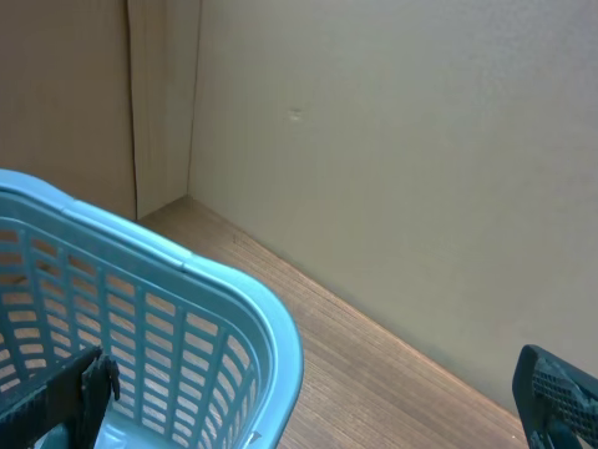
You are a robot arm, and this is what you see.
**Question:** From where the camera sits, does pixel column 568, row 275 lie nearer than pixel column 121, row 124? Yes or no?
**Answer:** yes

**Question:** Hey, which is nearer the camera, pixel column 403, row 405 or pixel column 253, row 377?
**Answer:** pixel column 253, row 377

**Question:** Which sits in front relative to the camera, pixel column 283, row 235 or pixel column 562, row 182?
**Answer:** pixel column 562, row 182

